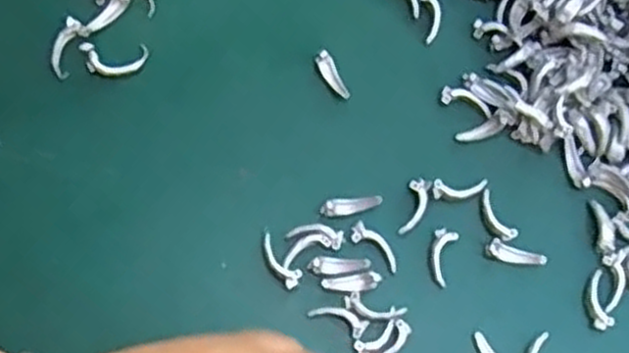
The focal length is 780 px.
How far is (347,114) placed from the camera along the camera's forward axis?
0.287 m

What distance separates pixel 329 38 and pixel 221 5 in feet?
0.140

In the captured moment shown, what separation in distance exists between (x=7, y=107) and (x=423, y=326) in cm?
16.9

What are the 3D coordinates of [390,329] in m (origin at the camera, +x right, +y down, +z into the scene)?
(0.026, 0.052, 0.265)

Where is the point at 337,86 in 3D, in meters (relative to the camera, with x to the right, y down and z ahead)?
(0.009, -0.033, 0.288)

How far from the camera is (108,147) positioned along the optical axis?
11.03 inches

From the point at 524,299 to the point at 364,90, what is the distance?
9.4 centimetres

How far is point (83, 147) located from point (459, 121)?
13.7 centimetres

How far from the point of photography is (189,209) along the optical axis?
0.277m

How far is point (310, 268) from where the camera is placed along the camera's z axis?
269 mm

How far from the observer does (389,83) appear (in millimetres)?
293

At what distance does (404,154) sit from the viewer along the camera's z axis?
0.284 metres

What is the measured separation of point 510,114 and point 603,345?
87 millimetres

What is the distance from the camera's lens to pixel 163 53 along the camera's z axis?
292 mm

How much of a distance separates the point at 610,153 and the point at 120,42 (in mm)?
185

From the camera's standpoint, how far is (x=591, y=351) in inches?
10.56

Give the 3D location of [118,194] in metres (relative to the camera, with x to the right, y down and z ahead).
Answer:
(-0.069, 0.006, 0.275)

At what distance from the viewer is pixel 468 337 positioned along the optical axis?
0.268 metres
